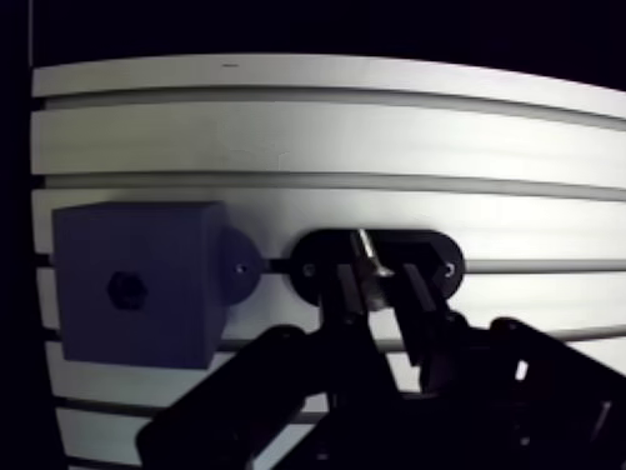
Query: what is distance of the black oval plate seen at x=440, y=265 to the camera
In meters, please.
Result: around 0.272 m
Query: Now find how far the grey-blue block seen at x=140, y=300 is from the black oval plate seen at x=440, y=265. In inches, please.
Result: around 6.5 in
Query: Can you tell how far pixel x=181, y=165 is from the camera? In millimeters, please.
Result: around 269 mm
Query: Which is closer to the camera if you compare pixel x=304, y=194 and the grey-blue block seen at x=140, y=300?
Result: the grey-blue block seen at x=140, y=300
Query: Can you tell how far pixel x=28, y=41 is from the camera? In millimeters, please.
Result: around 253 mm
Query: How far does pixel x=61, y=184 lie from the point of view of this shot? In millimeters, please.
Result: around 272 mm
